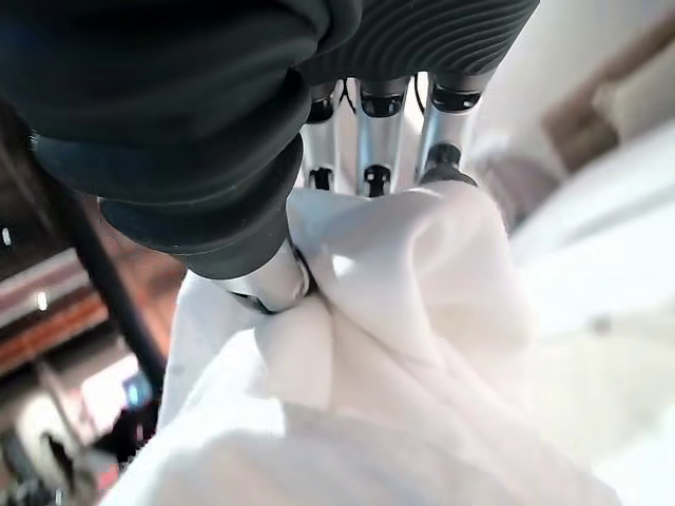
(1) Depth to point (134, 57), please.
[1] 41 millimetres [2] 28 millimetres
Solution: 1
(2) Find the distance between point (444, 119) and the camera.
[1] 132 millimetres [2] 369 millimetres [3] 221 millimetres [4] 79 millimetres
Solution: 1
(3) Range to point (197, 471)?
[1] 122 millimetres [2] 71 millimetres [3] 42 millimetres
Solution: 2
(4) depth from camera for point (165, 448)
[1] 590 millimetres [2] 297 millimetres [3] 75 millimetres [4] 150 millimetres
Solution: 3
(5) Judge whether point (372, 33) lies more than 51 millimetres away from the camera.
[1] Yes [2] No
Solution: 1
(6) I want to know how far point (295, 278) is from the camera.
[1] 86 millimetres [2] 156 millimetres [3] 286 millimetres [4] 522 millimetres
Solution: 1
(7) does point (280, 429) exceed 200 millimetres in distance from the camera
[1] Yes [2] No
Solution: 2
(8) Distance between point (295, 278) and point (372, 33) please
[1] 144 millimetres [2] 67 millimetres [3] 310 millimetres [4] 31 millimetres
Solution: 2
